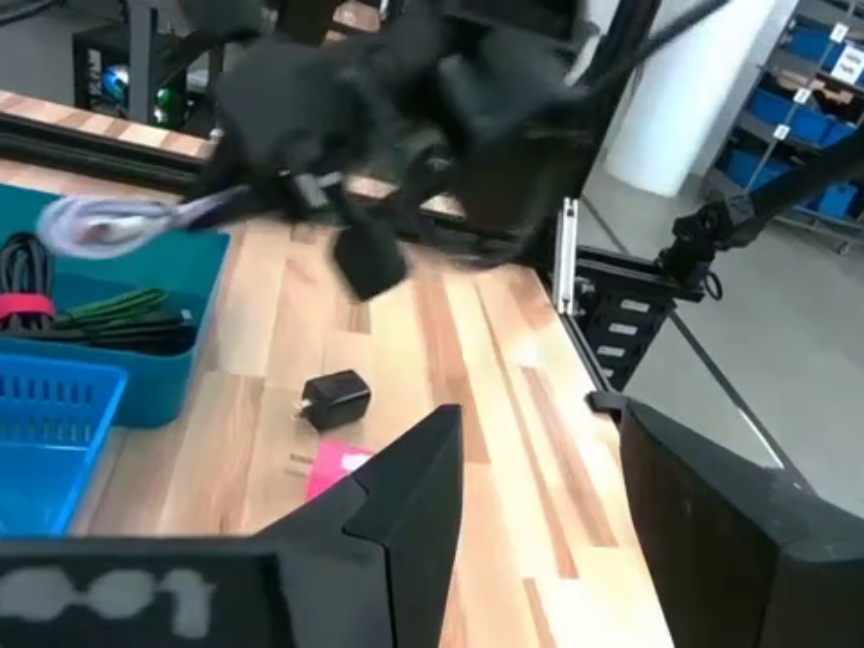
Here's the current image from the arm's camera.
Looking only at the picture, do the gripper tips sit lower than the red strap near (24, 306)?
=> Yes.
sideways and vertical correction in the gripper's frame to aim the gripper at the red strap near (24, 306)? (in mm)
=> Move 322 mm left and 61 mm down.
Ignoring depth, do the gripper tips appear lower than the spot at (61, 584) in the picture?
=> No.
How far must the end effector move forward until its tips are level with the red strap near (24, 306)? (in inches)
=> That'd be 10.4 in.
